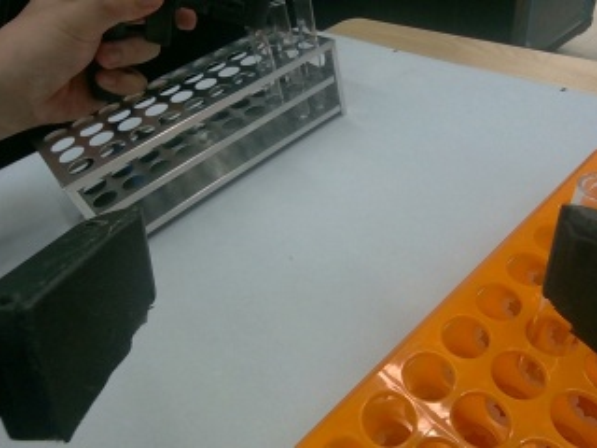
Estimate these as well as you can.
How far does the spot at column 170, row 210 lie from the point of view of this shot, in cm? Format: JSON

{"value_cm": 33}

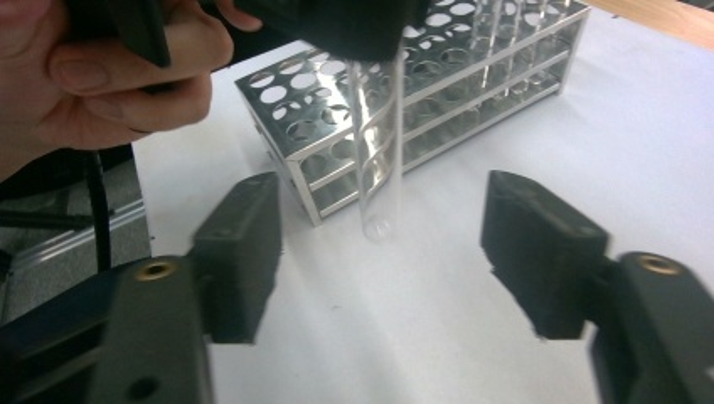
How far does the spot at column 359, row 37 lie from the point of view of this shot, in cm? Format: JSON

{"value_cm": 8}

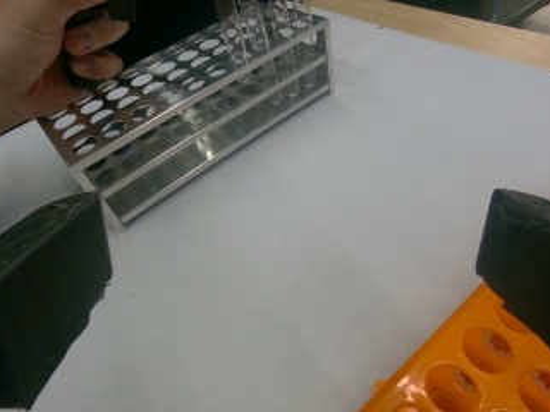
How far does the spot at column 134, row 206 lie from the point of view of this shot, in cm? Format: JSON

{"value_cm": 30}

